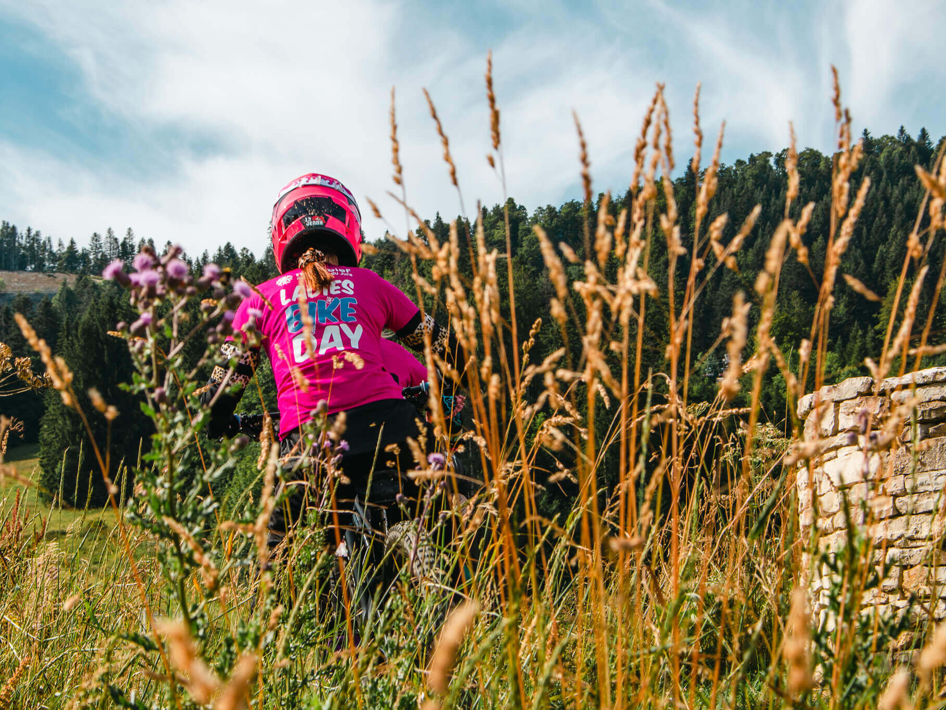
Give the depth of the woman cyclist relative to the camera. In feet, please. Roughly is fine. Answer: 6 ft
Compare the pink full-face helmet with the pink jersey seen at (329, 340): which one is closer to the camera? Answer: the pink jersey
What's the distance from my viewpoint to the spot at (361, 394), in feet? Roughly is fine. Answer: 6 ft
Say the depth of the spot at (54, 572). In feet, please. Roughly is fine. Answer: 5 ft
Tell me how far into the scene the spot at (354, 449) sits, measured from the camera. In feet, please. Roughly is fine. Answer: 5 ft
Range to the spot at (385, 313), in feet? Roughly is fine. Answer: 6 ft
